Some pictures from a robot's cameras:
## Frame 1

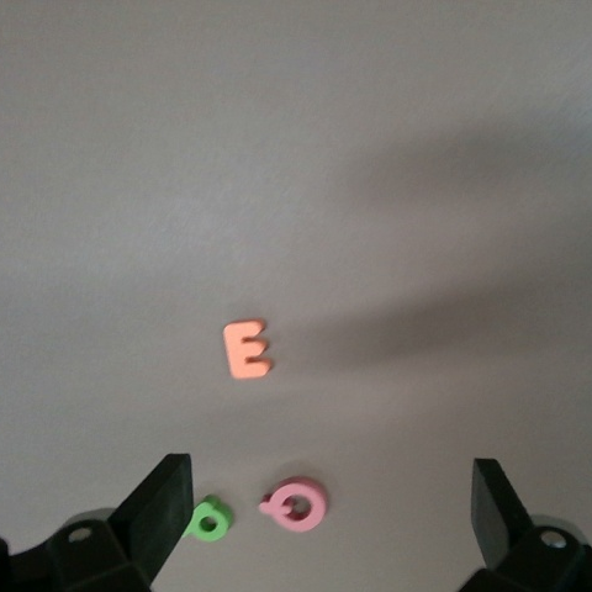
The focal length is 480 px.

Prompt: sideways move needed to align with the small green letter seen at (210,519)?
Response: Left: 8.5 centimetres.

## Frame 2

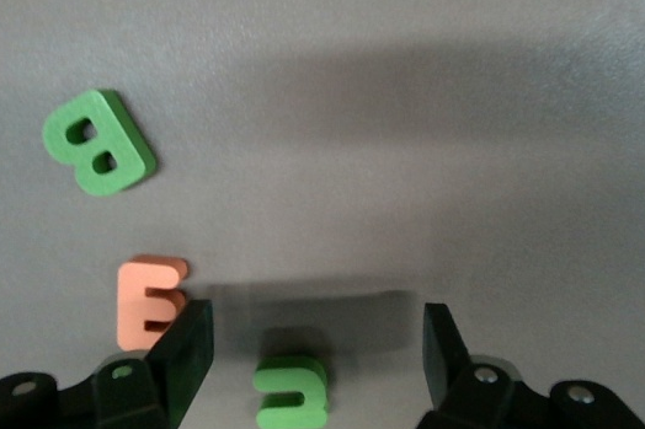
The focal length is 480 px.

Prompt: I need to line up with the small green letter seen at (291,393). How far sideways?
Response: Left: 0.9 centimetres.

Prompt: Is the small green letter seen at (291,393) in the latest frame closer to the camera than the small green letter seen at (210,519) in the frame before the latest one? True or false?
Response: True.

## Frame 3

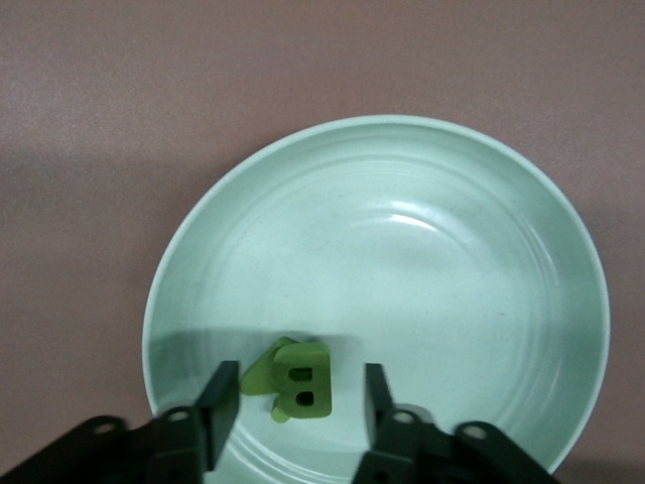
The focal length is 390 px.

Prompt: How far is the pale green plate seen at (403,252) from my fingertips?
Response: Approx. 7.7 centimetres.

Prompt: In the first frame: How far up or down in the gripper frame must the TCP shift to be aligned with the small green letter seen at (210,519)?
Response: Down: 8.5 centimetres.

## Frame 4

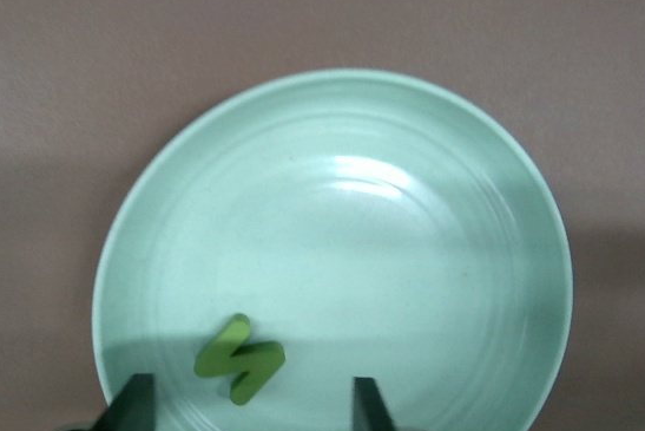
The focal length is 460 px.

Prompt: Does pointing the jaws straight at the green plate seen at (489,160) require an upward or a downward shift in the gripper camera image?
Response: Up.

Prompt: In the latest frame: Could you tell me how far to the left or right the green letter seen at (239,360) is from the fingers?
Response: Left: 0.8 centimetres.

